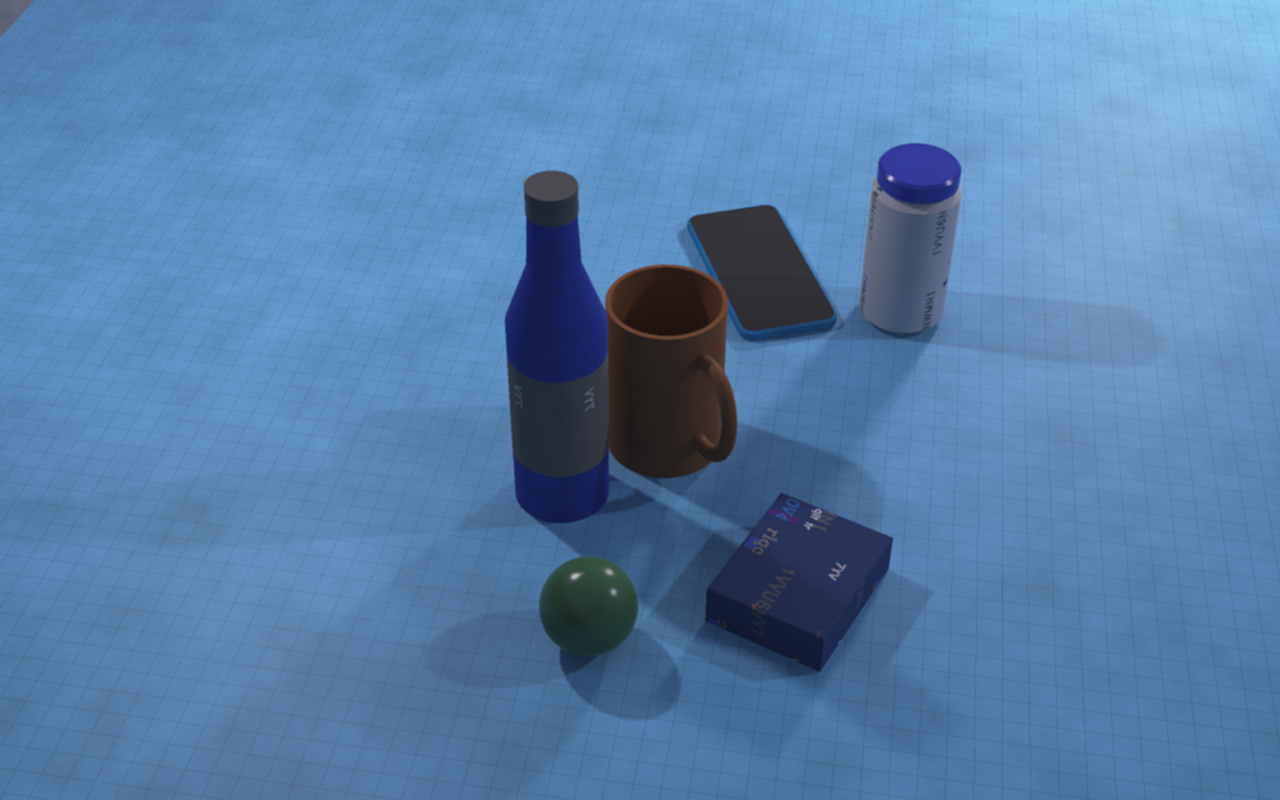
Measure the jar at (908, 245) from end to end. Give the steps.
Actual size ≈ 13.3 cm
Endpoints: (896, 332), (923, 144)
Size in pixels = sqrt((923 - 896)^2 + (332 - 144)^2) = 190 px
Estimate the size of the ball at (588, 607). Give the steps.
Actual size ≈ 5.6 cm
Endpoints: (588, 556), (588, 656)
Size in pixels = 656 - 556 = 100 px
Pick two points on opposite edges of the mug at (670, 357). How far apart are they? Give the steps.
Actual size ≈ 13.6 cm
Endpoints: (668, 264), (674, 477)
Size in pixels = sqrt((674 - 668)^2 + (477 - 264)^2) = 213 px
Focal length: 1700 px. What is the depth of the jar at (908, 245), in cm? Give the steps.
Depth = focal length * actual size / size in pixels = 1700 * 13.3 / 190 = 119.0 cm
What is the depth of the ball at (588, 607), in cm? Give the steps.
Depth = focal length * actual size / size in pixels = 1700 * 5.6 / 100 = 95.2 cm
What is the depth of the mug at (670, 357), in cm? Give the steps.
Depth = focal length * actual size / size in pixels = 1700 * 13.6 / 213 = 108.5 cm
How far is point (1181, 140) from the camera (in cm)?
139.2
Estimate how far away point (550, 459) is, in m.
1.021
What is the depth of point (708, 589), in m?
0.977
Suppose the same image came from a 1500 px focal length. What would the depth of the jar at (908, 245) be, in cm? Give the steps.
Depth = focal length * actual size / size in pixels = 1500 * 13.3 / 190 = 105.0 cm
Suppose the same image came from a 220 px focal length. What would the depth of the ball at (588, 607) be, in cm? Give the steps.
Depth = focal length * actual size / size in pixels = 220 * 5.6 / 100 = 12.3 cm
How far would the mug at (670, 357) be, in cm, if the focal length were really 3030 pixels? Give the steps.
Depth = focal length * actual size / size in pixels = 3030 * 13.6 / 213 = 193.5 cm
